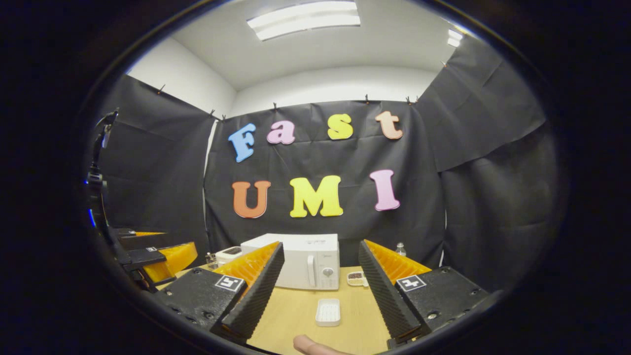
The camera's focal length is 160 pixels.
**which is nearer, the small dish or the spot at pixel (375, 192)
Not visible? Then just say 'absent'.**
The small dish.

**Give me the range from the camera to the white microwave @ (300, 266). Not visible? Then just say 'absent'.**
About 568 millimetres.

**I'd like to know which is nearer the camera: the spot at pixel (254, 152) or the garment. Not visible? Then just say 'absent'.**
absent

